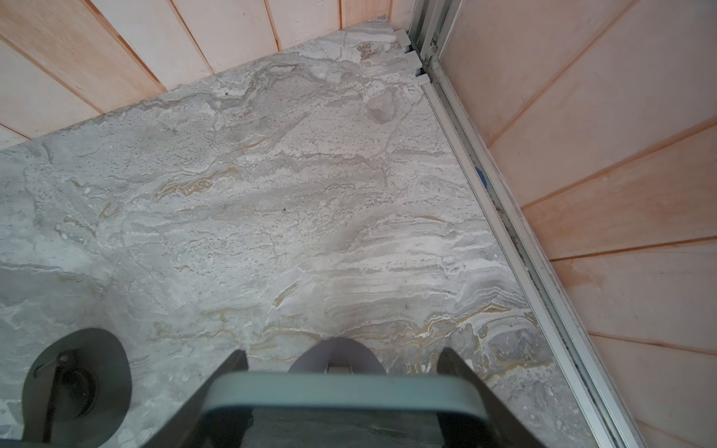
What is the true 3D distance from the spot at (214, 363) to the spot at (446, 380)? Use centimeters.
approx. 19.0 centimeters
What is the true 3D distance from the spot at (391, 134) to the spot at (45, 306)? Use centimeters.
approx. 32.7 centimeters
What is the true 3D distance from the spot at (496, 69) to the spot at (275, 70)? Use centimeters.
approx. 21.3 centimeters
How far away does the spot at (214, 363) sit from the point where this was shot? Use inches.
approx. 7.7 inches
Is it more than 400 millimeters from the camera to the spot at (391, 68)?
no
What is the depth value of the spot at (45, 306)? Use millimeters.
approx. 210 millimeters
